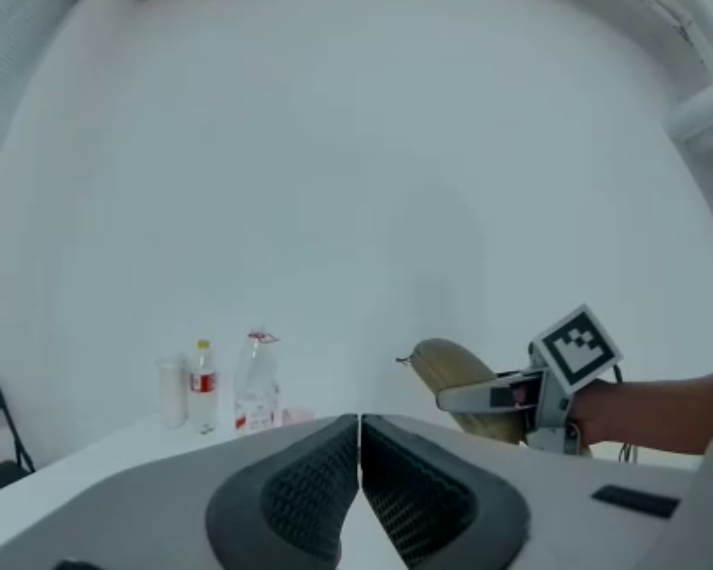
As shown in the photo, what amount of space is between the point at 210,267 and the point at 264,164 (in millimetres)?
320

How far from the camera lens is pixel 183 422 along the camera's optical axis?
0.59 meters

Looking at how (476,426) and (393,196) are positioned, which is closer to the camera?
(476,426)

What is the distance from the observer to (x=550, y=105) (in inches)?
26.79

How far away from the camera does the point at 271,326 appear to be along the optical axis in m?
0.65

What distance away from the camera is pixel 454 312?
645 mm

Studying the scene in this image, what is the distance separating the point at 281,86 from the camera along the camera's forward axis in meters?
0.69

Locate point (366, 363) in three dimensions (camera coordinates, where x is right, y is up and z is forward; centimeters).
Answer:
(2.6, -19.6, 64.0)

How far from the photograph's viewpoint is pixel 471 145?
671 mm

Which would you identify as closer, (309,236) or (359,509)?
(359,509)

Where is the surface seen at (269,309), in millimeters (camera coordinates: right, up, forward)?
(-222, -62, 649)

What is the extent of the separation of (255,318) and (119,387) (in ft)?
1.76

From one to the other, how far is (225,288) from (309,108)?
56.8 centimetres

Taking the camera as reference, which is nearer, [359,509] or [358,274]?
[359,509]

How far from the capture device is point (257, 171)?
2.209 feet

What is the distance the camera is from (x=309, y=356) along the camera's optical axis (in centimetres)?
64.2

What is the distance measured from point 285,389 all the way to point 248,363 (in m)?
0.14

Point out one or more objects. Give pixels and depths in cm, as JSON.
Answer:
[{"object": "case", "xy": [461, 375], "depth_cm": 28.9}]
